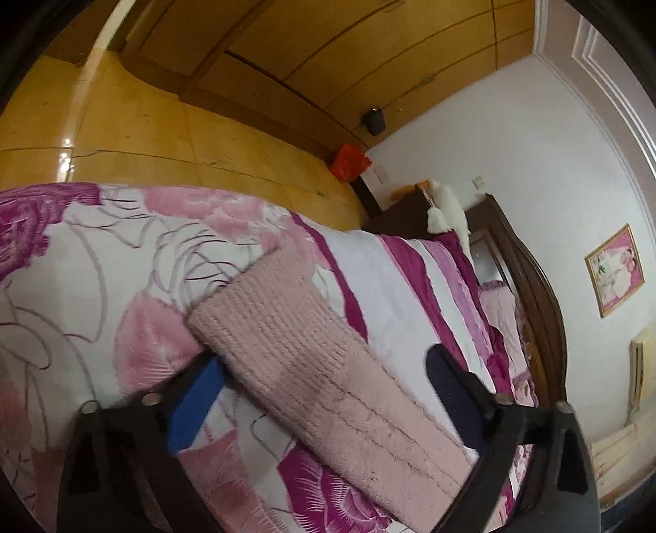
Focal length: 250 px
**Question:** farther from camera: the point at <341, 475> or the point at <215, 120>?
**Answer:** point at <215, 120>

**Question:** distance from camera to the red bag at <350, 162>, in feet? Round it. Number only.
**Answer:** 6

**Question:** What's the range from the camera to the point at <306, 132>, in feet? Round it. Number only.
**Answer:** 5

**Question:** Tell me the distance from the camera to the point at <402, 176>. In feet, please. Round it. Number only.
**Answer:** 7

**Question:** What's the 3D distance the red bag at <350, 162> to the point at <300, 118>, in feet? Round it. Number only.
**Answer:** 2

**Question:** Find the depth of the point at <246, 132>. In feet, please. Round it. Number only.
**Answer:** 4

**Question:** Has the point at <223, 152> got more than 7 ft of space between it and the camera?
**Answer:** No

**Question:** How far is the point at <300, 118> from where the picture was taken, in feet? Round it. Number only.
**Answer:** 5

